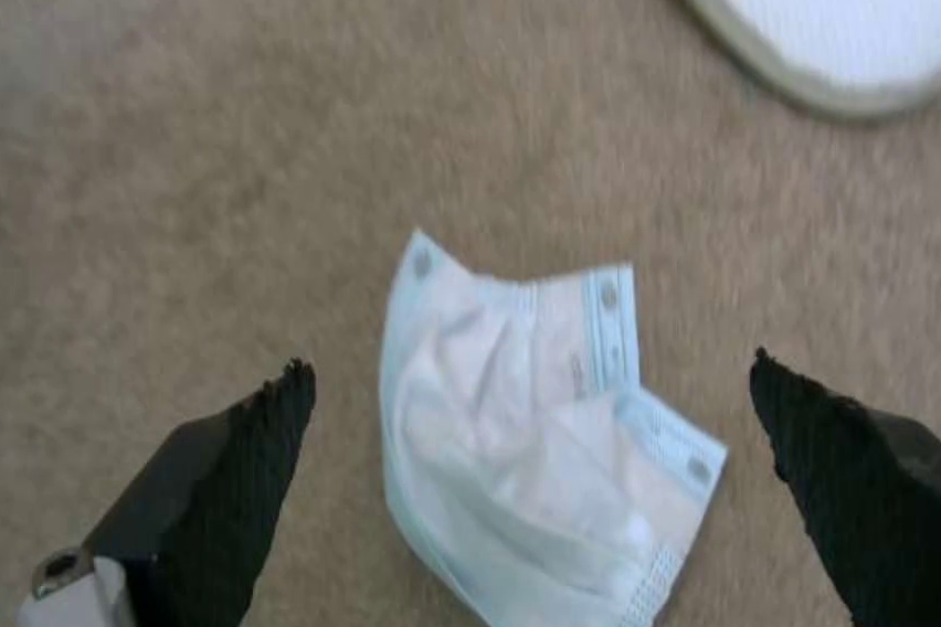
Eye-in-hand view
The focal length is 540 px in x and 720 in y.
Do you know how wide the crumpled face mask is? 111 mm
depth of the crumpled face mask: 179 mm
